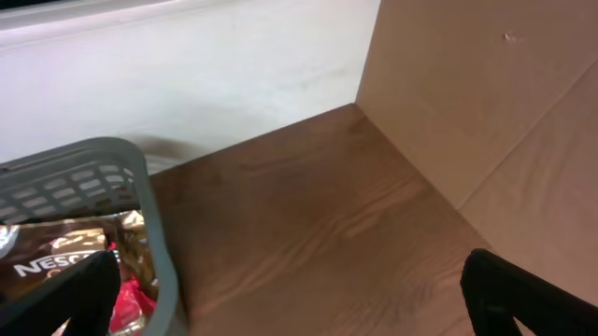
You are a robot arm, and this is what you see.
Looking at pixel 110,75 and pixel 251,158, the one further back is pixel 251,158.
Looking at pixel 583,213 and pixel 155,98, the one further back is pixel 155,98.
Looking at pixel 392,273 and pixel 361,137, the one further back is pixel 361,137.
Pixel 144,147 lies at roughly 67.5 cm from the camera.
